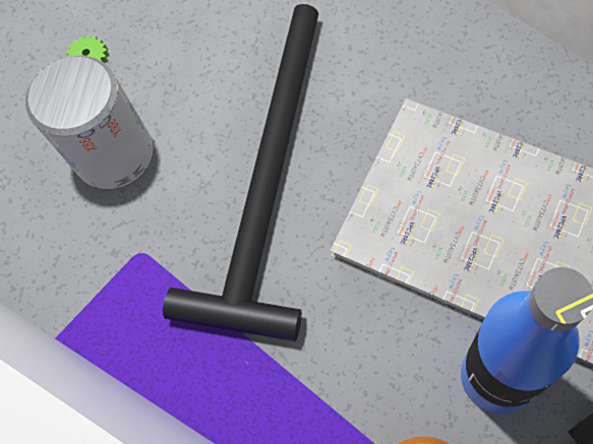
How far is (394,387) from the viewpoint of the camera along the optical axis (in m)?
0.599

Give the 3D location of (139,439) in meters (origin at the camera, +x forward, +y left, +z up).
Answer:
(0.237, 0.048, -0.068)

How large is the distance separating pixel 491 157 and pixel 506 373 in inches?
9.67

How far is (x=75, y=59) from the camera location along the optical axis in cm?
61.3

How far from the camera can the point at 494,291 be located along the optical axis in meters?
0.605

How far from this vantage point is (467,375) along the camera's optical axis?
1.832 ft

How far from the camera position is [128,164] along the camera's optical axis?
0.661 metres

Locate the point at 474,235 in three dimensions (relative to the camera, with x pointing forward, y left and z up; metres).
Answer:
(0.624, -0.149, -0.011)

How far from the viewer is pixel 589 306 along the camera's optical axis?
37.7cm

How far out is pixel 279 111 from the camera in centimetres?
67.3

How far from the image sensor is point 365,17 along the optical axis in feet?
2.404

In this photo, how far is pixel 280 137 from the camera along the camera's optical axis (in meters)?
0.665

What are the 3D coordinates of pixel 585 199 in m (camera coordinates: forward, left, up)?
(0.625, -0.244, 0.019)

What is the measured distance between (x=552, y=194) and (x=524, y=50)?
0.515 feet

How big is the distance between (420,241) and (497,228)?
6.6 cm
